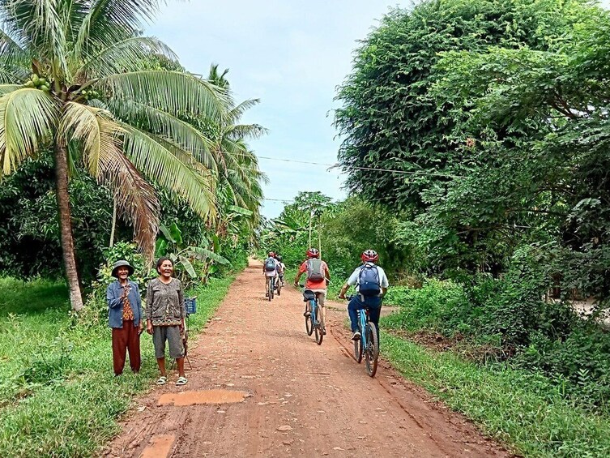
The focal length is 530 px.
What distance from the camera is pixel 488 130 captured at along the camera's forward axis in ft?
37.5

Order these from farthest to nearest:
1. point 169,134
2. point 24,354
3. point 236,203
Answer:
point 236,203
point 169,134
point 24,354

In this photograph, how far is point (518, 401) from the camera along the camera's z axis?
5.63m

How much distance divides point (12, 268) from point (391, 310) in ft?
36.3

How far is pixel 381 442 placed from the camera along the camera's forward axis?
15.1 feet

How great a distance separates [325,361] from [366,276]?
1.62m

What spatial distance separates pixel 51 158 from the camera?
42.5 ft

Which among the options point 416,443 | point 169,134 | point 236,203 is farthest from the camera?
point 236,203

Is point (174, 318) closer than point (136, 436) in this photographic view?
No

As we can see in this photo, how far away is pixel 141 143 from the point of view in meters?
10.1

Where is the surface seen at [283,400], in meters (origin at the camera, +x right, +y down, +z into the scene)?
(-0.24, 1.89, 5.82)

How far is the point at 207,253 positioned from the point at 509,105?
25.6ft

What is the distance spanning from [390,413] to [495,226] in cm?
638

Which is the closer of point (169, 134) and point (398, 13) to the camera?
point (169, 134)

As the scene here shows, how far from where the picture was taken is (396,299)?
17.5 metres

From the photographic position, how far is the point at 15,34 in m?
10.2

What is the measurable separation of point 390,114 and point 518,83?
23.1 feet

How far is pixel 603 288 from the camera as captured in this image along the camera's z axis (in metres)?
9.21

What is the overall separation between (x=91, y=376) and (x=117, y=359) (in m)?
0.36

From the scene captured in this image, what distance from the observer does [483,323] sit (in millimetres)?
9891

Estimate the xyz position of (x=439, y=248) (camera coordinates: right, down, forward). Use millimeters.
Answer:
(2906, 420, 11501)

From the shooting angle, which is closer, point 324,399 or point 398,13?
point 324,399

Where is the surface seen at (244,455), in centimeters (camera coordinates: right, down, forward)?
(-49, 182, 426)
